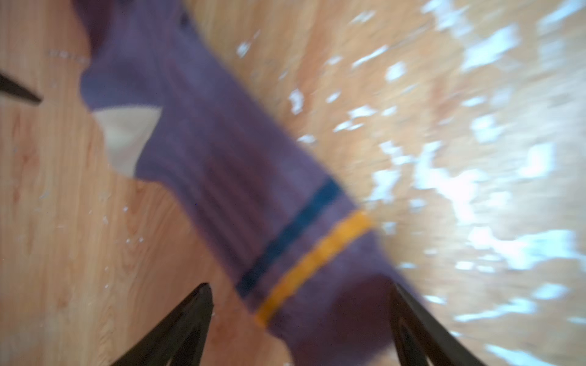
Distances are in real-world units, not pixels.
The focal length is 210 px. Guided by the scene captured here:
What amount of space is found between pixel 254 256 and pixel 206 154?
71 millimetres

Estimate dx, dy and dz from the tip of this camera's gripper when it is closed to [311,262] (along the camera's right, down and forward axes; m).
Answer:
(0.009, -0.004, 0.025)

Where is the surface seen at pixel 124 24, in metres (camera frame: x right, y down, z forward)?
(-0.125, -0.103, 0.148)

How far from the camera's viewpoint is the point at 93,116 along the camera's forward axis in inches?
6.94

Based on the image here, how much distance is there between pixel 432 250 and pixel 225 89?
0.141m

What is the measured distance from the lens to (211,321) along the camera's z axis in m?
0.154

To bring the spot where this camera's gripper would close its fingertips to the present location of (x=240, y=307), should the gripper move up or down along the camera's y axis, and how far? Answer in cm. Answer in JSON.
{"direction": "down", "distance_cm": 3.4}

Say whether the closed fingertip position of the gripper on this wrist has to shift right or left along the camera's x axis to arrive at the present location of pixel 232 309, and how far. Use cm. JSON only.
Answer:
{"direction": "left", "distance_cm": 4.5}

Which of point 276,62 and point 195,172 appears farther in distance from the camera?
point 195,172

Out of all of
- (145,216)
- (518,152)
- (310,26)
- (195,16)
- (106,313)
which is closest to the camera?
(518,152)

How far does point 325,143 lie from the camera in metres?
0.110

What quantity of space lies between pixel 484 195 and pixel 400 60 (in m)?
0.067

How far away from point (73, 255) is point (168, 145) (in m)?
0.184

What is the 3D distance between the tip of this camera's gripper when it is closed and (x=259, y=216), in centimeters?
5.0

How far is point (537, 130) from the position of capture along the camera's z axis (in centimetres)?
8.1

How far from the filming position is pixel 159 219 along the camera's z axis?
0.534 feet

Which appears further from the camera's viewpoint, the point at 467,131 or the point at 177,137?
the point at 177,137

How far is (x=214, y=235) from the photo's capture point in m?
0.144

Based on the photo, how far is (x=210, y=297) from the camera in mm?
95

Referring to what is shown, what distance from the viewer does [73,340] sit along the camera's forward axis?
0.237 m

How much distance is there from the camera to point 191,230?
0.152 m

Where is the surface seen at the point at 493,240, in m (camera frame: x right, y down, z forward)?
(0.086, 0.026, 0.089)

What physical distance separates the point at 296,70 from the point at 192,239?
0.430ft

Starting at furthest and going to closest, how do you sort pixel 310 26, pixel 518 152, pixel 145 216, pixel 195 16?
pixel 145 216
pixel 195 16
pixel 310 26
pixel 518 152

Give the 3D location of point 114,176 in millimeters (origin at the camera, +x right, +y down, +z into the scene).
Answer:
(-157, 0, 176)

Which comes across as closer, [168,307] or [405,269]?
[405,269]

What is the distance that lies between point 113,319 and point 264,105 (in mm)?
250
